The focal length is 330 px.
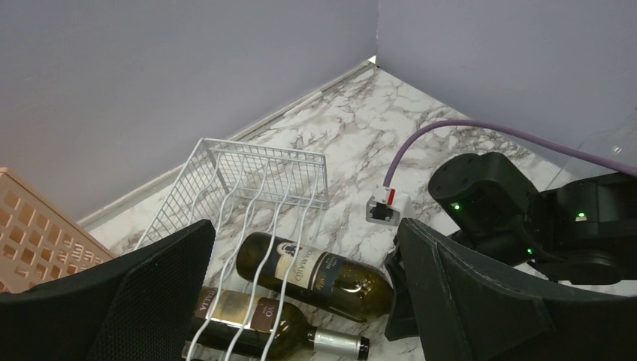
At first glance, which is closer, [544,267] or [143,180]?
[544,267]

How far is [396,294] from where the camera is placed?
36.7 centimetres

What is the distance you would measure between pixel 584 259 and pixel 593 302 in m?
0.270

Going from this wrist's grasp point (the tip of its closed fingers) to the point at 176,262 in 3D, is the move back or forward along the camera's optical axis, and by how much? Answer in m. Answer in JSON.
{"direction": "back", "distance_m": 0.039}

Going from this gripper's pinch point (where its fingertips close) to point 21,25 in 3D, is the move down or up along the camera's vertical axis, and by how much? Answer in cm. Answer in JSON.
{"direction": "up", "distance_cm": 21.9}

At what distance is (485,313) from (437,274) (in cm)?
2.9

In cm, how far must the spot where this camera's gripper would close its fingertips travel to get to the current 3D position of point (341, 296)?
29.0

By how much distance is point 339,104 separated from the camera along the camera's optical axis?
2.557 feet

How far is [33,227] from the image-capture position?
1.104 feet

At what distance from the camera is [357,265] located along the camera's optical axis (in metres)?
0.422

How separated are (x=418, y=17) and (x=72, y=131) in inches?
28.61

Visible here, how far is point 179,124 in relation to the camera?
0.633 metres

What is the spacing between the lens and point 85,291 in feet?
0.228

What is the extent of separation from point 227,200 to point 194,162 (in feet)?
0.433

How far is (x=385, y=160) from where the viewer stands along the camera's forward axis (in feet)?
2.168

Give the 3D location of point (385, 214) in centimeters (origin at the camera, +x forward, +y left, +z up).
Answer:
(36.3, -7.1, -3.4)

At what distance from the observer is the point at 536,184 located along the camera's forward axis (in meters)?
0.604

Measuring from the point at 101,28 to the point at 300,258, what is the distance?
17.03 inches

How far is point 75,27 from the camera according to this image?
442mm

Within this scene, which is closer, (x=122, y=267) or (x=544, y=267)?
(x=122, y=267)

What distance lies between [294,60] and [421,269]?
0.692m

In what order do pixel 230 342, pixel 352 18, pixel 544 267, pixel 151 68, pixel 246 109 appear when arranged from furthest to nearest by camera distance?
pixel 352 18 > pixel 246 109 > pixel 151 68 > pixel 230 342 > pixel 544 267

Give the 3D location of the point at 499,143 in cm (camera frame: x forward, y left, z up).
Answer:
(67.4, -37.0, 8.6)

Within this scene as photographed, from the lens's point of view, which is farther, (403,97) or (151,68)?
(403,97)

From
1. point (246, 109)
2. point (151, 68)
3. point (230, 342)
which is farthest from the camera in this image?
point (246, 109)

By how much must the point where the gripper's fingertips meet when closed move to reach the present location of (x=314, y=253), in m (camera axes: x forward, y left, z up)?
(0.293, 0.003, -0.074)

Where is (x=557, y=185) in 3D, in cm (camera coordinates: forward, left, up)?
(59.4, -43.6, -0.2)
